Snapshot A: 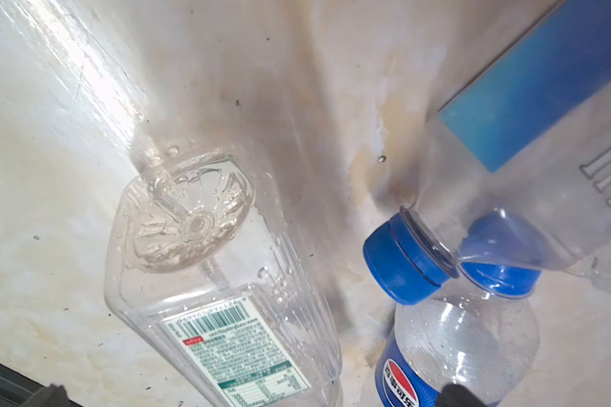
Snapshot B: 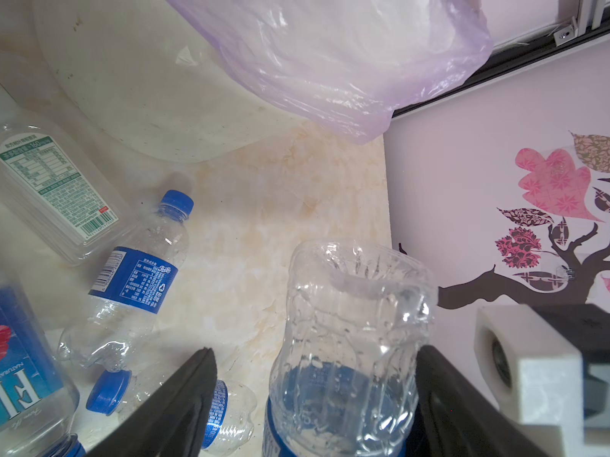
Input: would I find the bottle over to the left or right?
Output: left
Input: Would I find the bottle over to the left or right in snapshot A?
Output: left
